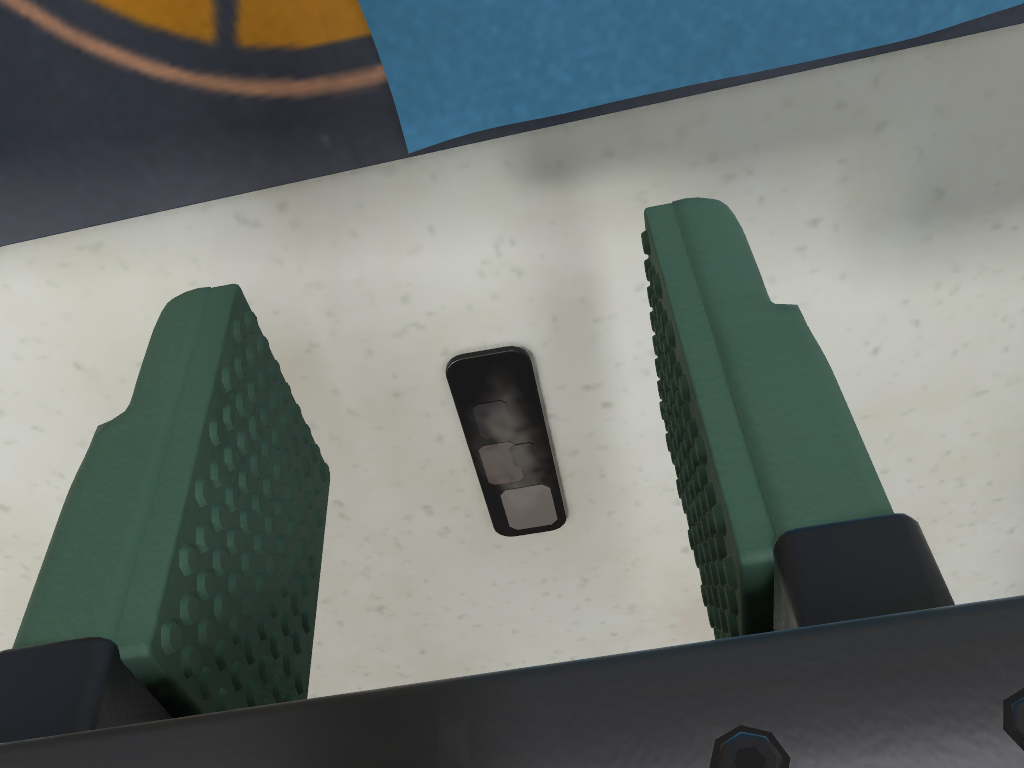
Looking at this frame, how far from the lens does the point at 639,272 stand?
0.21 m

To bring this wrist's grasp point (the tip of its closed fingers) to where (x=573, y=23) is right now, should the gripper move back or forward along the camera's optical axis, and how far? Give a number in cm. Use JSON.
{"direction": "forward", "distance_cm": 3.4}

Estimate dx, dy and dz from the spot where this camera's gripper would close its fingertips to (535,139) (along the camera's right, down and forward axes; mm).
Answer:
(10, -42, 52)

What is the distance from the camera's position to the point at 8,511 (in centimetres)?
24.9

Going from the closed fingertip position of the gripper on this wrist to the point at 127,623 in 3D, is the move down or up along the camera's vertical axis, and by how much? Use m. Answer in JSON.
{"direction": "down", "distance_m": 0.025}

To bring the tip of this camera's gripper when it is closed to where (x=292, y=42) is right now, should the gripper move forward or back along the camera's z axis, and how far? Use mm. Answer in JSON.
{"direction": "forward", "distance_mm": 35}

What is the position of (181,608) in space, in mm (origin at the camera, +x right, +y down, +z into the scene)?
(-31, 21, 90)

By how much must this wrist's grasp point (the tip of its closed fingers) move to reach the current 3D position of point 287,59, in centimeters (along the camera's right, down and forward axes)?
(-3.3, -5.2, 3.7)

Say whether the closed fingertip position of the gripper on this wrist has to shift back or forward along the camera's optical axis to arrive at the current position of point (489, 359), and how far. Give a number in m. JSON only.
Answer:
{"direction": "forward", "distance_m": 0.088}

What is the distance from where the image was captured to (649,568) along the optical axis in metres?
0.28

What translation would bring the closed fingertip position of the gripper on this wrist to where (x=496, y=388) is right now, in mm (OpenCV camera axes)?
(2, 5, 95)

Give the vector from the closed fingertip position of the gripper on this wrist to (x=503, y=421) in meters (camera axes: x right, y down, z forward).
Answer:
(0.004, 0.013, 0.102)

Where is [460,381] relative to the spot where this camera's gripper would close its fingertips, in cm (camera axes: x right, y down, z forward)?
(-0.6, 0.3, 9.2)

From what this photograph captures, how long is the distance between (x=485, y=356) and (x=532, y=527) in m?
0.06

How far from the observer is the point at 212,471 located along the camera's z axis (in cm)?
10.2

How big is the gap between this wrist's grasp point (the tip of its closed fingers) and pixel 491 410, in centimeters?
10.0

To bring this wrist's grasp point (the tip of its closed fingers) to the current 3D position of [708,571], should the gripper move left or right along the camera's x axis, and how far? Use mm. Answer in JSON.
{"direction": "right", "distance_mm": 27}

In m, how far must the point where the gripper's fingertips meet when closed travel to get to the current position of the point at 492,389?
0.10

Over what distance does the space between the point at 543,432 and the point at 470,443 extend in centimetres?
1.8
